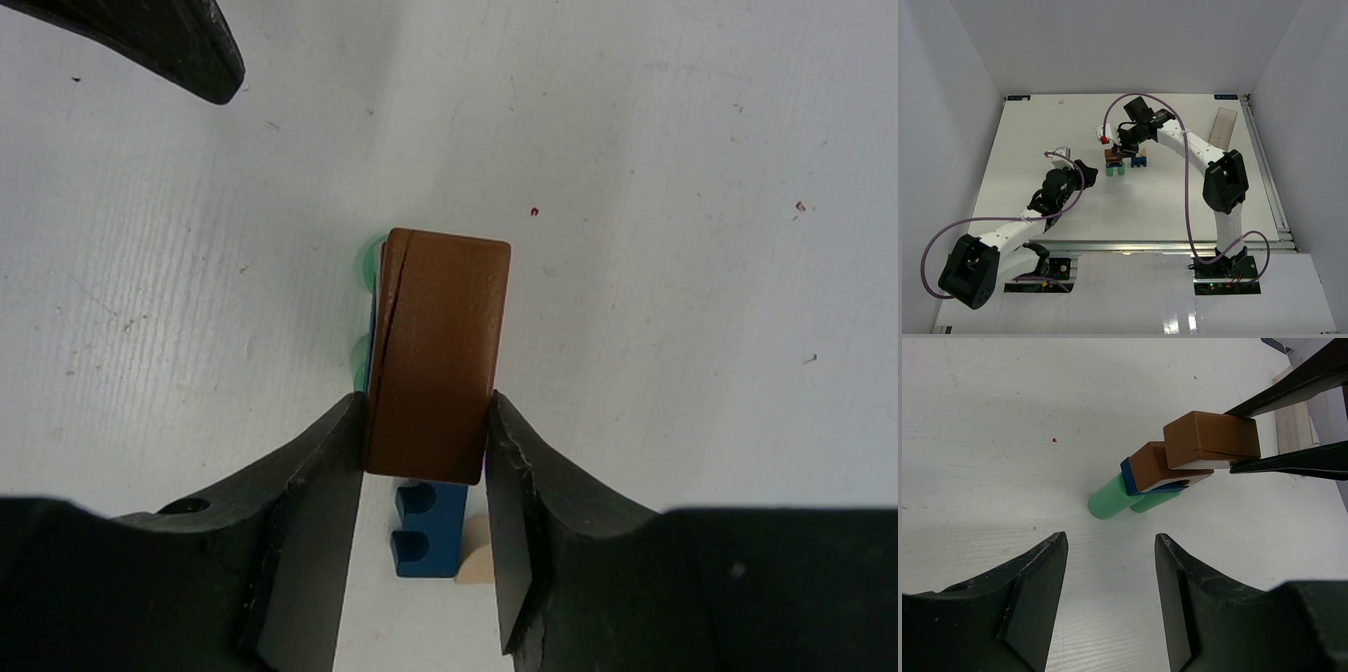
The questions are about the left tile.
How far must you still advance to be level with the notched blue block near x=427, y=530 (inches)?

0.6 in

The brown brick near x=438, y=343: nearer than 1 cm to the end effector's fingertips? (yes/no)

No

